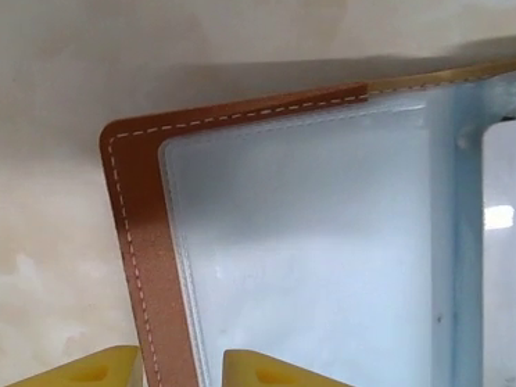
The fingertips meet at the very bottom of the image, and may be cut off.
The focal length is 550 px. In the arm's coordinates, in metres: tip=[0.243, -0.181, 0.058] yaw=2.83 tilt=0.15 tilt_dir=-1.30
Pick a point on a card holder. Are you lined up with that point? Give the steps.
Card holder: pixel (143, 297)
Where the gripper would land: (195, 269)
Gap right in the image ≈ -0.012 m
Gap up in the image ≈ -0.008 m
Image right, in the arm's axes = (cos(yaw), sin(yaw)) = (cos(2.83), sin(2.83)) = (-0.952, 0.307)
Image up, in the arm's axes = (-sin(yaw), cos(yaw)) = (-0.307, -0.952)
Move = gap right * image right + gap up * image up = -0.012 * (-0.952, 0.307) + (-0.008) * (-0.307, -0.952) = (0.014, 0.004) m
New position = tip + move = (0.243, -0.181) + (0.014, 0.004) = (0.257, -0.177) m
Distance to move = sqrt(0.014^2 + 0.004^2) = 0.015 m
Lined up (within 0.02 m)? 0.015 < 0.02, so yes
